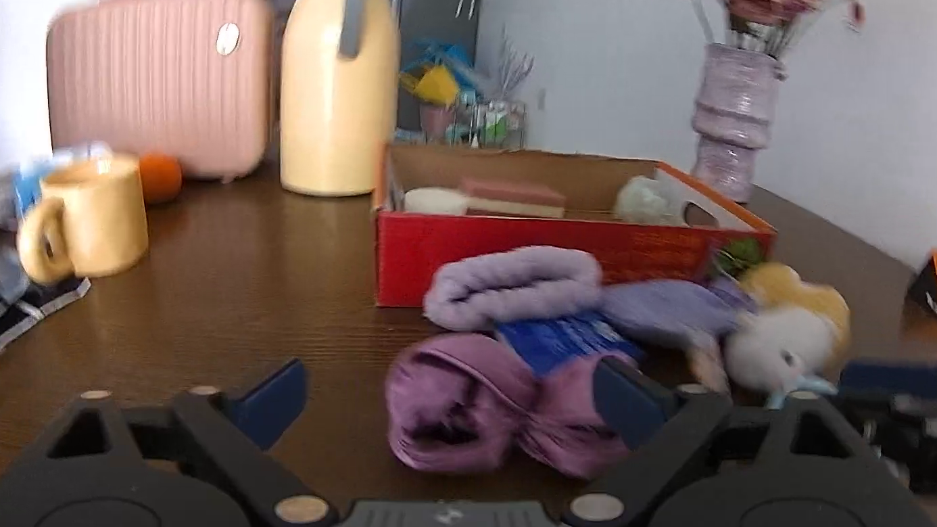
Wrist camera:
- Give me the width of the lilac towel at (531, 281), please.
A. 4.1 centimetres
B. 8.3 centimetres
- A. 4.1 centimetres
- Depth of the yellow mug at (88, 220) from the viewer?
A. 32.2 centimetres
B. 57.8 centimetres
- A. 32.2 centimetres
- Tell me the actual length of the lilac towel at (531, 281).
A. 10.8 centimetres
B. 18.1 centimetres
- A. 10.8 centimetres
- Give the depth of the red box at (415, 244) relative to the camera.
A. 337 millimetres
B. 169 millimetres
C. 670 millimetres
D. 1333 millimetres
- A. 337 millimetres
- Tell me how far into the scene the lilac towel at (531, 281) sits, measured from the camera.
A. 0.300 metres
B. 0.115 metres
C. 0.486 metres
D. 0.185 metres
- A. 0.300 metres
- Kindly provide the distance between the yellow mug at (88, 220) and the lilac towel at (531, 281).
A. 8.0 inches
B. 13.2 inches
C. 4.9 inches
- B. 13.2 inches
